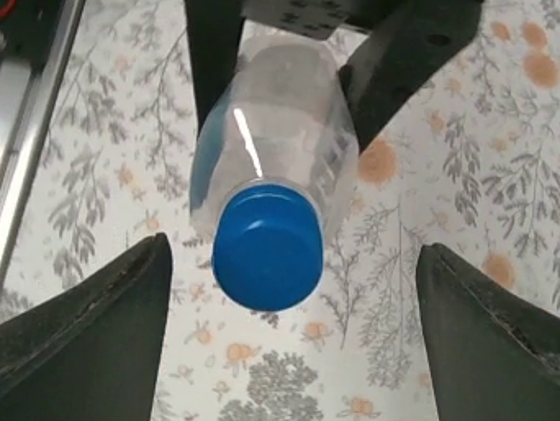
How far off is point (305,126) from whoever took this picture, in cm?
20.5 cm.
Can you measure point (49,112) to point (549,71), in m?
0.467 m.
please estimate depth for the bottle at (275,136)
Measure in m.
0.202 m.
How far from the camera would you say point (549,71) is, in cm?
62.4 cm.
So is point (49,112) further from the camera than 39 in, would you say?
No.
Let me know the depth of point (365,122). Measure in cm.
23.5 cm.
